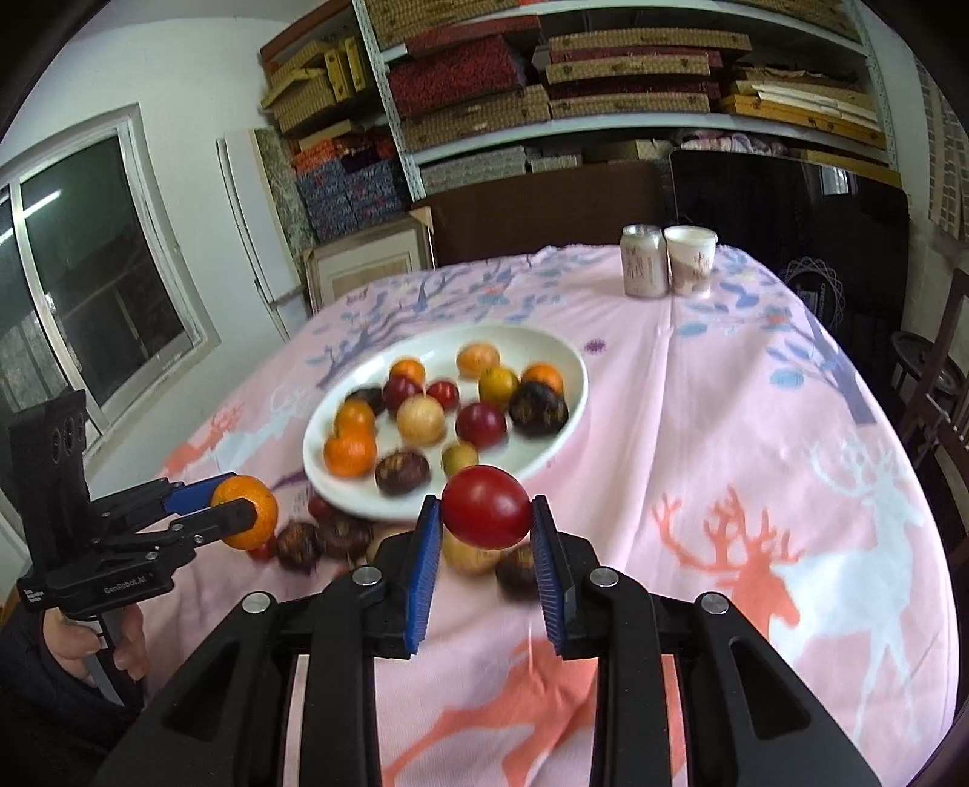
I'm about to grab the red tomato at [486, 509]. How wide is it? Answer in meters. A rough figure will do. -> 0.03m or so.
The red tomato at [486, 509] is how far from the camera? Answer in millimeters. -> Roughly 112mm from the viewpoint.
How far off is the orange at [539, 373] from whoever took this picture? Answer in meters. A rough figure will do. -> About 0.30m from the camera.
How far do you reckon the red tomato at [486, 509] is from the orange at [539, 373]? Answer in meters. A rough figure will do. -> About 0.20m apart.
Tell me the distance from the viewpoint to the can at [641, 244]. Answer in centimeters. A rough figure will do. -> 41cm, roughly.
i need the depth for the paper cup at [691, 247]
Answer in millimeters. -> 375mm or so.
